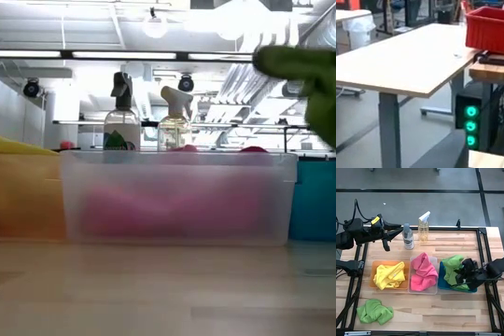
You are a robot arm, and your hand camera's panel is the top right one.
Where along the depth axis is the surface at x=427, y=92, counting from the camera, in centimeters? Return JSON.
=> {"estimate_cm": 147}
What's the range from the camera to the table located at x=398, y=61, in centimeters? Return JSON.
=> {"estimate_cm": 199}
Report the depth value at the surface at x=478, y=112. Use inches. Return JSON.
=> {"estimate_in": 93}
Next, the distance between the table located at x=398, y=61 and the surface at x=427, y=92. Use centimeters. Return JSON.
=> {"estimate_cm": 57}
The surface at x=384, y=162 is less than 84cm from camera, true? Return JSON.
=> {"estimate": false}
